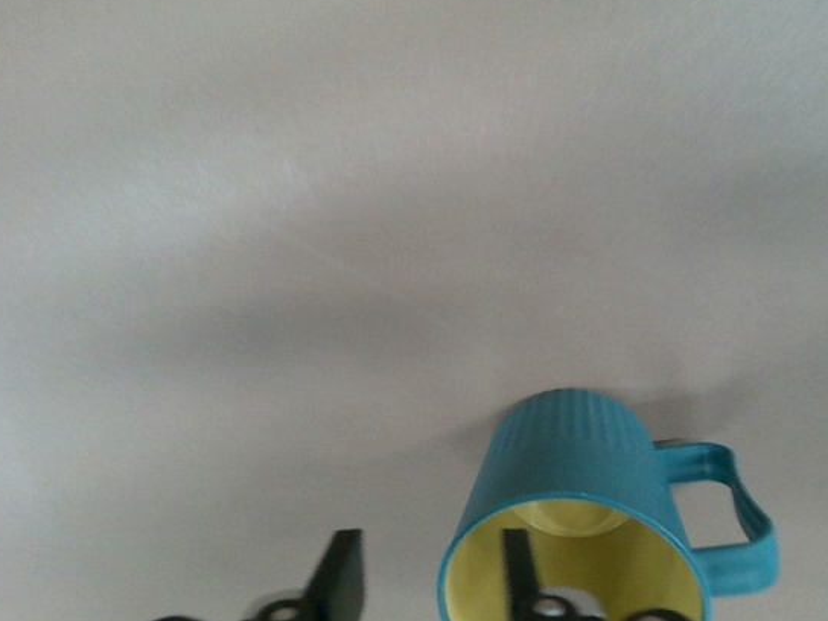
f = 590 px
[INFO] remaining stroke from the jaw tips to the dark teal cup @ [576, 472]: 0.027 metres
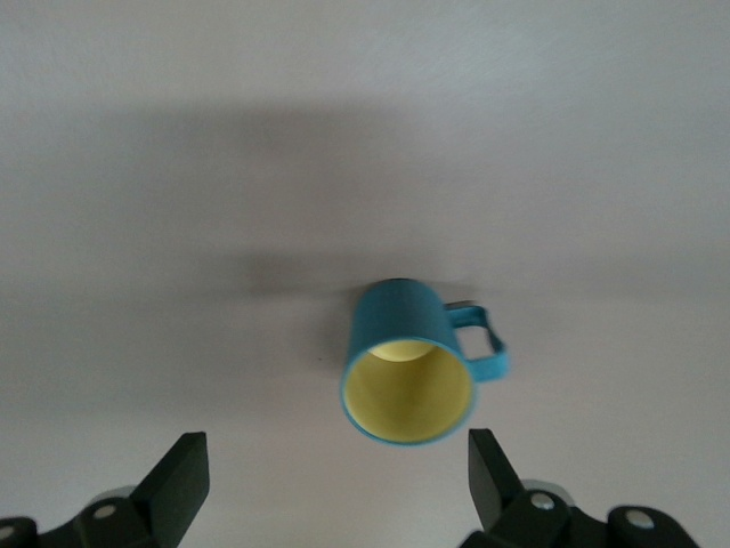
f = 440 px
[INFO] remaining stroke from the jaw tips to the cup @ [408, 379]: 0.169 metres
